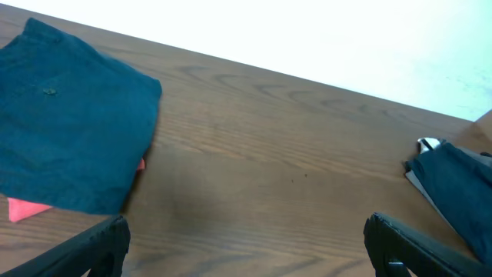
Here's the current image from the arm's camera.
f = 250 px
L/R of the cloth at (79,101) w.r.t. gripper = Left.
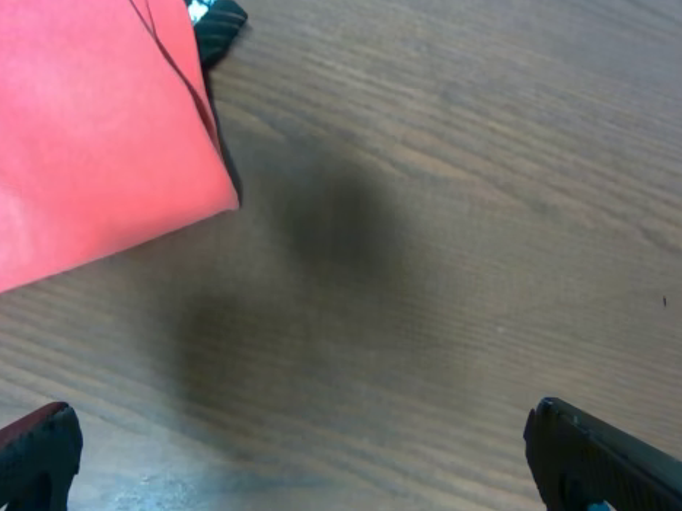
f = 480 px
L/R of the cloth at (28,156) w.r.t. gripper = Left.
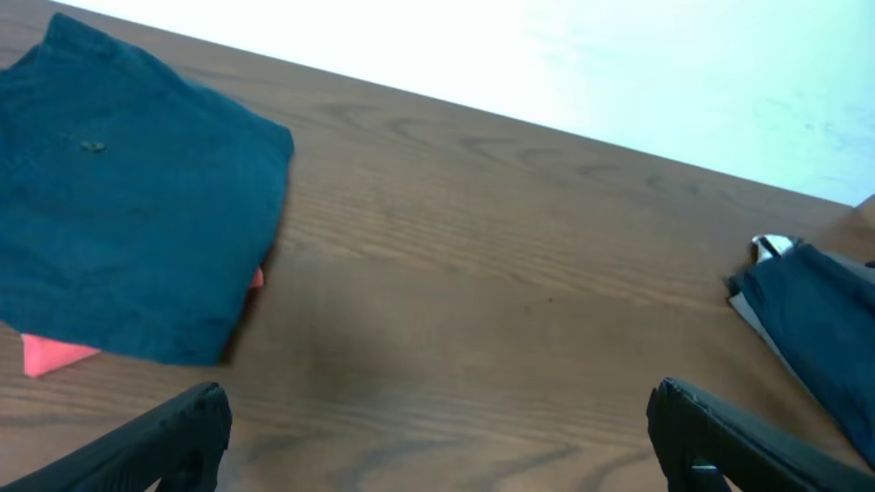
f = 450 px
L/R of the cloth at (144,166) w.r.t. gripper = Left.
